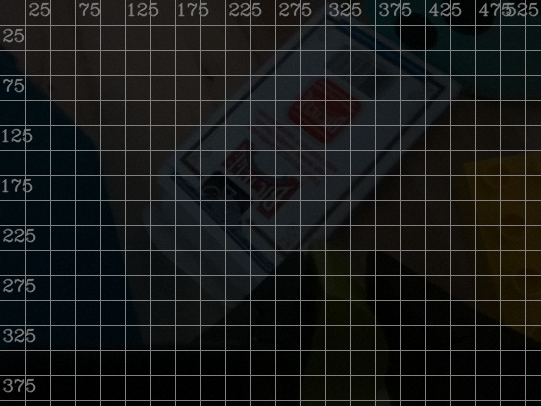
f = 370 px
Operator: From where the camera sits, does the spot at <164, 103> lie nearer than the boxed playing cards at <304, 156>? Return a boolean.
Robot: False
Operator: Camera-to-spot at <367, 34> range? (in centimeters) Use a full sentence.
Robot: From where the picture was taken, the spot at <367, 34> is about 13.9 cm away.
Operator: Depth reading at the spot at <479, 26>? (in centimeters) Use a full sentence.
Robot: The camera sees the spot at <479, 26> at a depth of 10.8 cm.
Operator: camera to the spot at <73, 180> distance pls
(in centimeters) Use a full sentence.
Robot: The distance from the camera to the spot at <73, 180> is 14.3 cm.
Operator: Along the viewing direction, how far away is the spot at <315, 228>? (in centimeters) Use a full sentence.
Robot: By my estimate, the spot at <315, 228> is 12.1 cm from the camera.
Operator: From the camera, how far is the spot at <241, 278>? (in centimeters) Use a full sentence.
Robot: The range from the camera to the spot at <241, 278> is 12.4 cm.
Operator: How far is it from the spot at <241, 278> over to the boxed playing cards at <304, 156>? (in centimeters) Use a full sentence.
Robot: A string stretched from the spot at <241, 278> to the boxed playing cards at <304, 156> would measure 4.7 cm.
